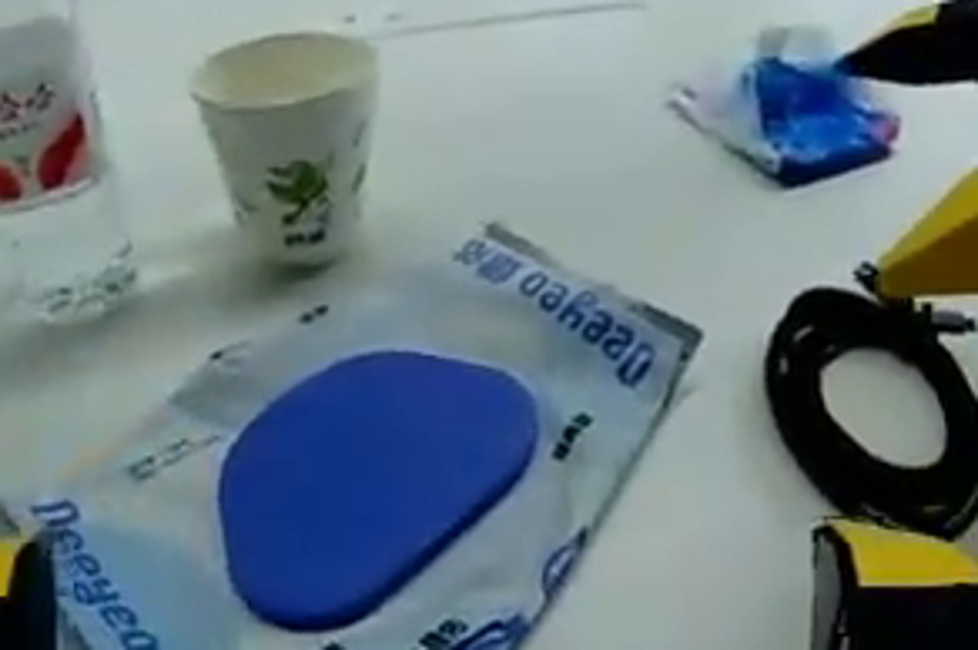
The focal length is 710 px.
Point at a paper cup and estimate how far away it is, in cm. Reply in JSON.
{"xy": [286, 135], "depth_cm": 24.8}
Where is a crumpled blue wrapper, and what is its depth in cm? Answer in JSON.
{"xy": [795, 105], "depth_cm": 37.9}
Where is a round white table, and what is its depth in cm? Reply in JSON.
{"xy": [544, 55], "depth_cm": 47.0}
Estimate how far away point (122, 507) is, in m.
0.192
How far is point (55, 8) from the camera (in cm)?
20.7
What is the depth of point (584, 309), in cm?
24.9
